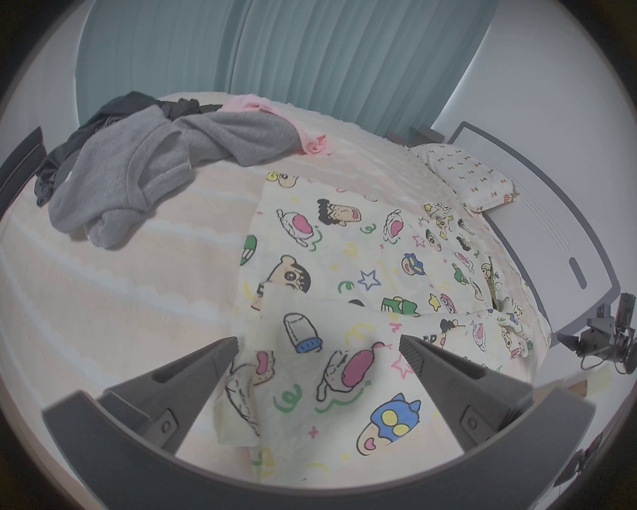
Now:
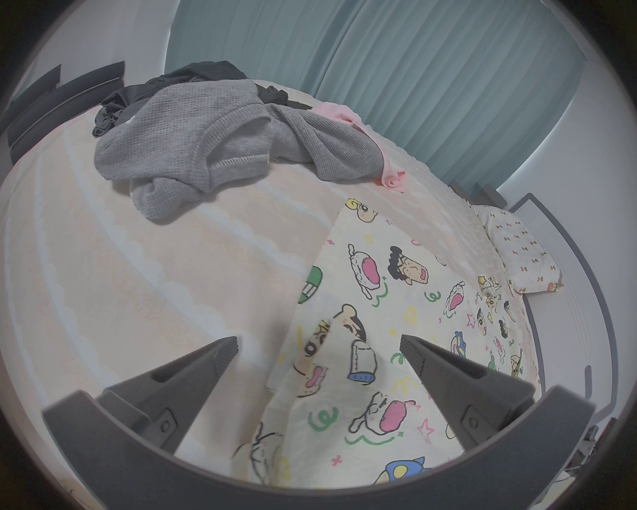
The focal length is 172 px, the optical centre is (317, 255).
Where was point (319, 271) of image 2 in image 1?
[254, 237]
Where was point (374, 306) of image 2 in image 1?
[311, 251]
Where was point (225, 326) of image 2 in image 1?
[188, 302]
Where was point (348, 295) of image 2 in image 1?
[284, 248]
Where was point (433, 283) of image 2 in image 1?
[367, 218]
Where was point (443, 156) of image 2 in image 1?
[370, 111]
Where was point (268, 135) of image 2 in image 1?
[182, 145]
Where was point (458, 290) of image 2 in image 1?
[395, 218]
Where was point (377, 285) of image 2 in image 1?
[311, 234]
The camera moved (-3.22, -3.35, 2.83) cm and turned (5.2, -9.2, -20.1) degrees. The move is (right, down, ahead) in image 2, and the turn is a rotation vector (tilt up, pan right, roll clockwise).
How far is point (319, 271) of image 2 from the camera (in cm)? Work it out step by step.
Same point in image 1: (254, 237)
Lens distortion: small
With the camera's turn undone = (254, 237) rotated by (-5.2, 9.2, 20.1) degrees = (290, 238)
Shift in y = 238 - 271 = -33 px
Pixels from centre = 238 - 255 = -17 px
Depth = (focal length × move down - pixels from centre × move ahead) / shift = (172 × (-3.35) - (-17) × 2.83) / (-33) = (-576.2 - (-48.11)) / (-33) = -528.09 / (-33) = 16.0 cm
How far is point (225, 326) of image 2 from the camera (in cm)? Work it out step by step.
Same point in image 1: (188, 302)
Lens distortion: too large to triangulate
Depth by eye ≈ 10.2 cm
